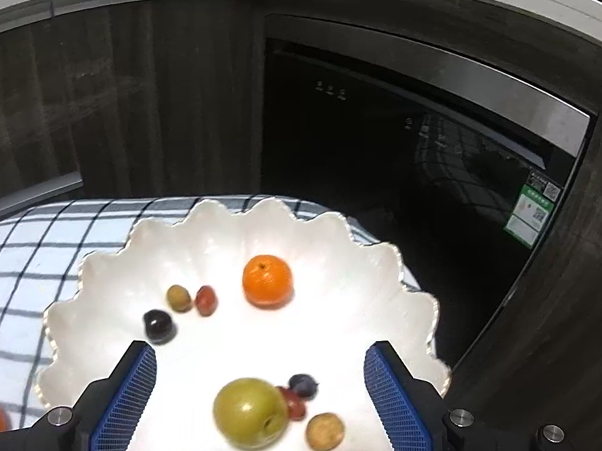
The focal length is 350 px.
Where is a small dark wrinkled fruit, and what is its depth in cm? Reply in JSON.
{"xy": [157, 323], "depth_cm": 27.5}
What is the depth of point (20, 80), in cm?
45.2
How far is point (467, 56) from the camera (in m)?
0.32
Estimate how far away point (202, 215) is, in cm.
33.1
